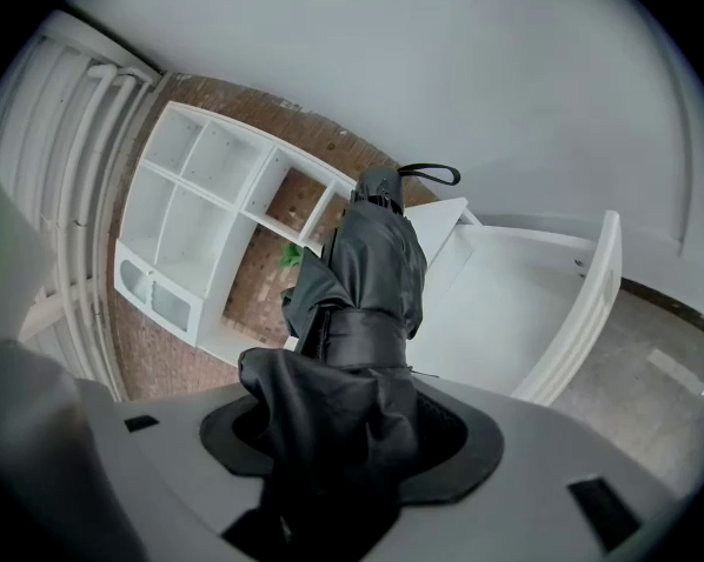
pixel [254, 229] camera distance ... 890 mm
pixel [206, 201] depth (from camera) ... 746 mm
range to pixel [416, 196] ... 943 mm
